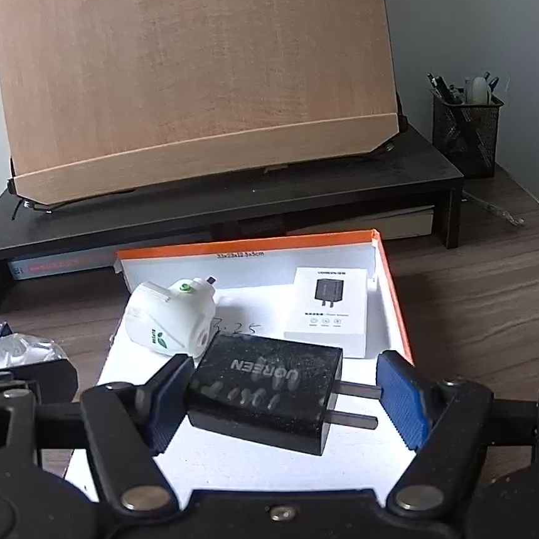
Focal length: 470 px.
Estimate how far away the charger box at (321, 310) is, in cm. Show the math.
Real span ≈ 5.5 cm
Opposite edges: (290, 309), (365, 313)
Span in the image = √((365 − 290)² + (313 − 309)²) = 75 px
Depth = focal length × real span ÷ span in the image = 470 × 5.5 ÷ 75 = 34.5 cm
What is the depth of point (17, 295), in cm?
44.0
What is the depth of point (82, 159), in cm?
41.6
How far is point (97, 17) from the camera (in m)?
0.376
